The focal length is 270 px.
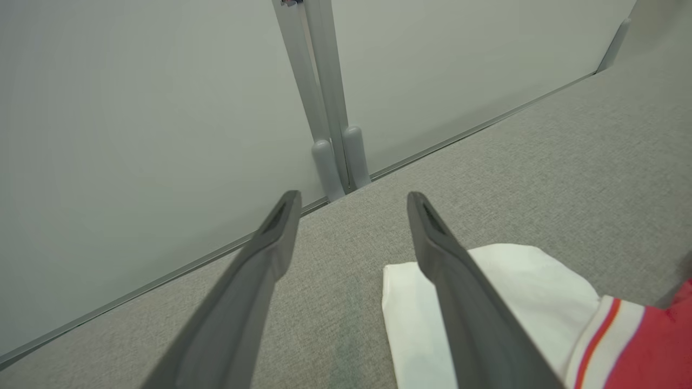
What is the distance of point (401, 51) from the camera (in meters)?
0.447

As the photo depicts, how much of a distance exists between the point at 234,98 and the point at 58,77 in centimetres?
19.4

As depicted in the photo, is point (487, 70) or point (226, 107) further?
point (487, 70)

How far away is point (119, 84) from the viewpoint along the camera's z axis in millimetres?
310

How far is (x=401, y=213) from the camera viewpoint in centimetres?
23.5

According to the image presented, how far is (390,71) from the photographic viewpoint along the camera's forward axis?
1.522ft

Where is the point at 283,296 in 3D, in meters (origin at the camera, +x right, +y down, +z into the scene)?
(-0.046, 0.082, 0.195)

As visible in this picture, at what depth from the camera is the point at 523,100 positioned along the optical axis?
2.237 ft

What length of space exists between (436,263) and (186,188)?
467mm

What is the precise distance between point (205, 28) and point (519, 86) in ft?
2.259

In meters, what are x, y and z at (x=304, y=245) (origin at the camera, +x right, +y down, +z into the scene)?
(-0.036, 0.051, 0.227)

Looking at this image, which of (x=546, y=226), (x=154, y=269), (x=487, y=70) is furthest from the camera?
(x=487, y=70)

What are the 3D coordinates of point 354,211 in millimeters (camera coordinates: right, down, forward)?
(8, 24, 250)

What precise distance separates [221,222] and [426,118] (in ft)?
1.573

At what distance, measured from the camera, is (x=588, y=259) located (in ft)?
0.587

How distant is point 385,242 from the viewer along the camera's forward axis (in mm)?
215

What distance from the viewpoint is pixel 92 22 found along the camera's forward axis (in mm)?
265

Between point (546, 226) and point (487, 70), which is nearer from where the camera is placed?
point (546, 226)

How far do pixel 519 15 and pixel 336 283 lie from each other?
2.018 ft

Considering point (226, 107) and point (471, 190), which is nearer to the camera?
point (471, 190)

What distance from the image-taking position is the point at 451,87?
0.548 metres

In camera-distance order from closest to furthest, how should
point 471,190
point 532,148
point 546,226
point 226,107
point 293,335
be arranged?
point 293,335, point 546,226, point 471,190, point 532,148, point 226,107

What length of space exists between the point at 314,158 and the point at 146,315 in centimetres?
36.6
